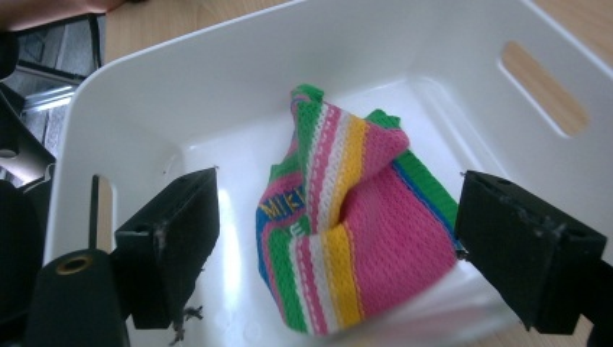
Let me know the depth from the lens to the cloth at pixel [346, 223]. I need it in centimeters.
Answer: Looks like 17.8 cm.
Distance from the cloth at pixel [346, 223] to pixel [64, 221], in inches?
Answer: That's roughly 5.8 in.
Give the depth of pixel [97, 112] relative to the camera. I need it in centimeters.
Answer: I'd estimate 20.2 cm.
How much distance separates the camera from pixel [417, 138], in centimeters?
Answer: It's 25.9 cm away.
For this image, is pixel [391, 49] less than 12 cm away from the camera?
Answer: No.
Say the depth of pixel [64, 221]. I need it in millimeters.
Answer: Around 157 mm.
